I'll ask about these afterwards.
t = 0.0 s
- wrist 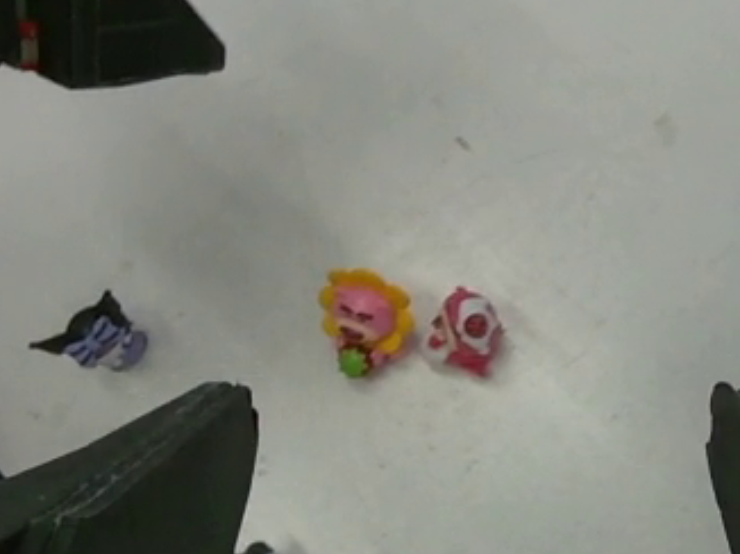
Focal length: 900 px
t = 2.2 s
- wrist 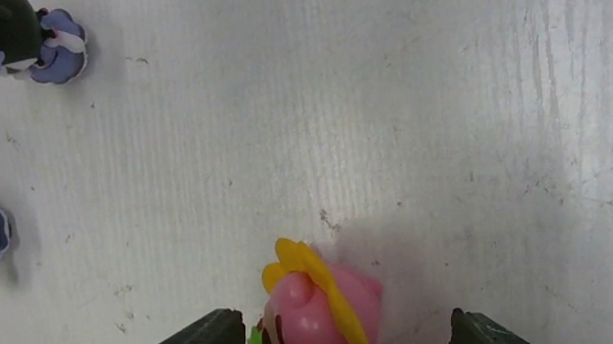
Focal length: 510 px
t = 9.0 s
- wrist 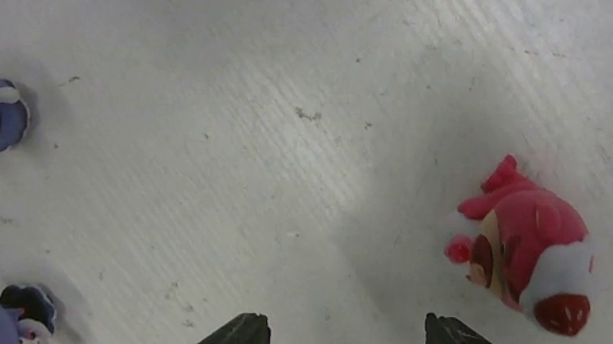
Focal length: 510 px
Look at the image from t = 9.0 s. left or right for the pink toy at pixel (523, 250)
Right.
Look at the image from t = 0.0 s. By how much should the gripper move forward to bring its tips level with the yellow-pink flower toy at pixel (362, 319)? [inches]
Around 8.2 inches forward.
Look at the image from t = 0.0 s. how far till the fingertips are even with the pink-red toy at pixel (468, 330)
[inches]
Roughly 7.7 inches.
